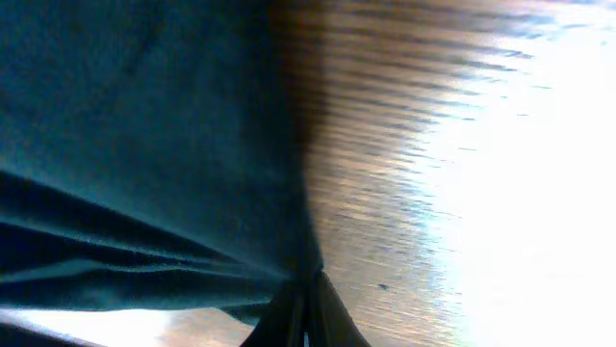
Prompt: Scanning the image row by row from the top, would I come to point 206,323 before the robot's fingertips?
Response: no

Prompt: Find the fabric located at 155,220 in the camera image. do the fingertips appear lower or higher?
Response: lower

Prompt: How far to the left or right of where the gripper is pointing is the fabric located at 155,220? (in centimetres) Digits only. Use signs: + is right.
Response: -4.2

